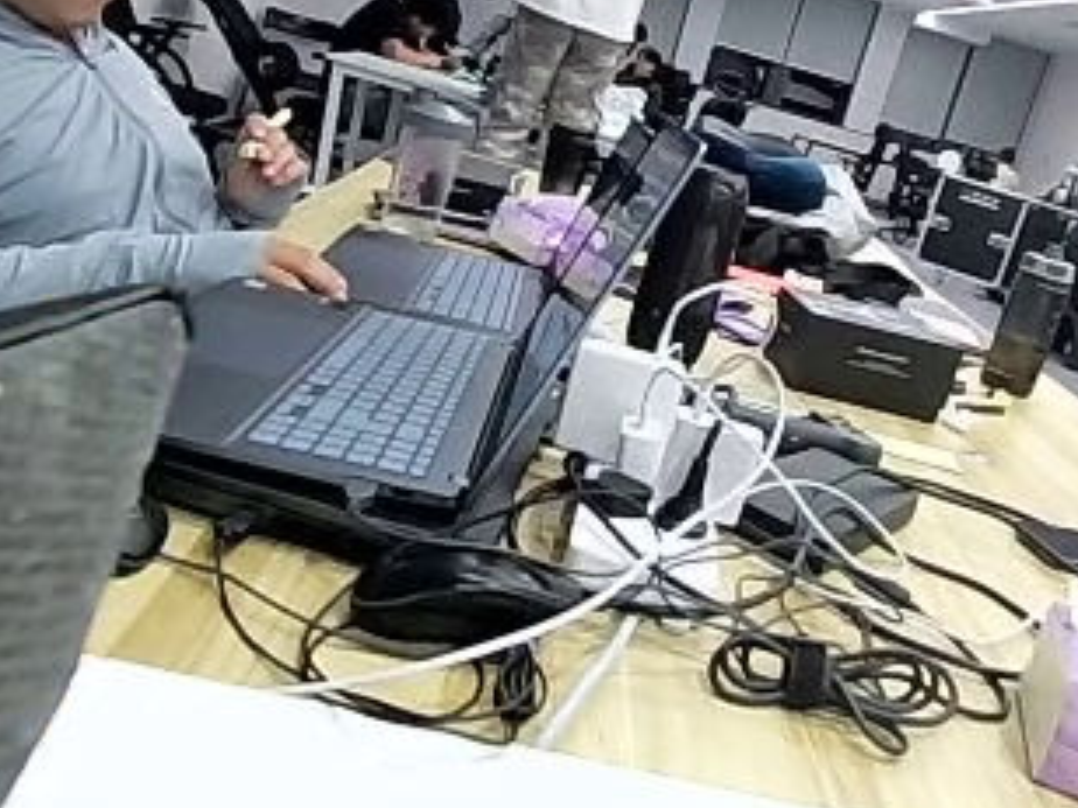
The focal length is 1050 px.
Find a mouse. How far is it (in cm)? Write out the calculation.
Location: (425, 596)
Edge pixels: (351, 594), (582, 594)
Apparent size = 582 − 351 = 231 px
Real size ≈ 11.8 cm
Distance from the camera = focal length × real size / apparent size = 1050 × 11.8 / 231 = 53.6 cm
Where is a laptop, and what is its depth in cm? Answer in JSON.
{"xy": [344, 407], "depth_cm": 71.8}
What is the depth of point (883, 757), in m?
0.55
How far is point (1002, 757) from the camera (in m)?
0.58
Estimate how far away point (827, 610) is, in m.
0.68
